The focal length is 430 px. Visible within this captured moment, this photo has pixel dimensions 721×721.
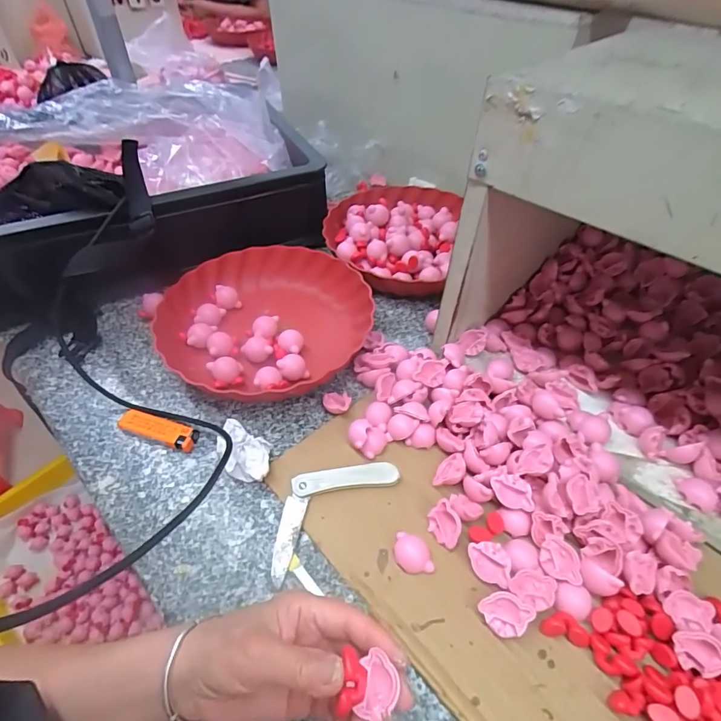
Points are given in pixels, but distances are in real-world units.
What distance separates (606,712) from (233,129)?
773 mm

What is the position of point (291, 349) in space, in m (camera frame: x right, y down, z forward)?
(-0.078, -0.012, 0.489)

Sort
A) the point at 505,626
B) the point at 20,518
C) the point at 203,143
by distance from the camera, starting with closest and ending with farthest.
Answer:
the point at 505,626 → the point at 203,143 → the point at 20,518

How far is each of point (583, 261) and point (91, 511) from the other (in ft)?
4.13

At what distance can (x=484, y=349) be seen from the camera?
489 millimetres

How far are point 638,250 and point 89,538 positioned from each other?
129.5 cm

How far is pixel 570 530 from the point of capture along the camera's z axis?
352 millimetres

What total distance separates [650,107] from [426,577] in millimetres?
352

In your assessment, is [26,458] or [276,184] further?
[26,458]

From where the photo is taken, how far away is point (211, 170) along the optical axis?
2.106 feet

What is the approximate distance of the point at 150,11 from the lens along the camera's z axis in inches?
62.38

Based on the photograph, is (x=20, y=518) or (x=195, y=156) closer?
(x=195, y=156)

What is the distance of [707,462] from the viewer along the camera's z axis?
14.85 inches

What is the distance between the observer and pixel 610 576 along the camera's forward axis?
1.041ft

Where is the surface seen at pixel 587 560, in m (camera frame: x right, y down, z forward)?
(0.176, 0.155, 0.334)

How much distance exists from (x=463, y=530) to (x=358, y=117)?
3.334 ft

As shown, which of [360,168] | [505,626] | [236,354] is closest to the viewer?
[505,626]

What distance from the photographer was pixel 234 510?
388 mm

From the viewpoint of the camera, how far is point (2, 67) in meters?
1.32

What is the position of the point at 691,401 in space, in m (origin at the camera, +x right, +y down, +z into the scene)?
(0.320, 0.039, 0.415)

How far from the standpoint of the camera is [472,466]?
0.39m

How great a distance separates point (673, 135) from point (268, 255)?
456 mm

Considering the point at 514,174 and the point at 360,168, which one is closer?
the point at 514,174
